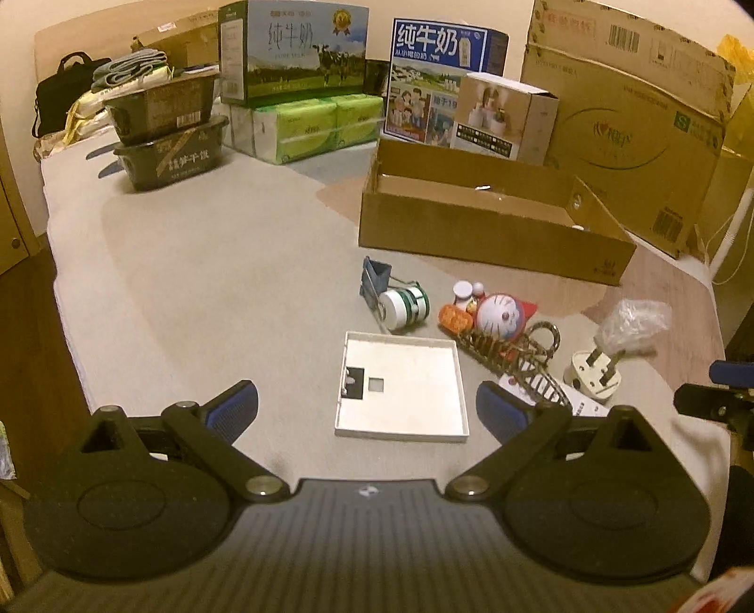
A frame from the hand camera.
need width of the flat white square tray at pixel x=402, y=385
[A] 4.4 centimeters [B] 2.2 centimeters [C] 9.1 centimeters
C

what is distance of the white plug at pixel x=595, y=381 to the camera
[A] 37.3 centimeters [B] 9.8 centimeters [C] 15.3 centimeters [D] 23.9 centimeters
D

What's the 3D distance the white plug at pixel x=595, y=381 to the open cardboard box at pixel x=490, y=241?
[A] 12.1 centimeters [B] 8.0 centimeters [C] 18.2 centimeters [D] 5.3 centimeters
C

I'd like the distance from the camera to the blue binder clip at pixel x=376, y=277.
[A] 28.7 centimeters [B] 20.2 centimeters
A

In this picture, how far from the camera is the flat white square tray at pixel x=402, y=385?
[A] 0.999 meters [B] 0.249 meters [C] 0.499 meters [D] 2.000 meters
B

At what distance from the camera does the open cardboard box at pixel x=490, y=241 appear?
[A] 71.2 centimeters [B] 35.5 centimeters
B

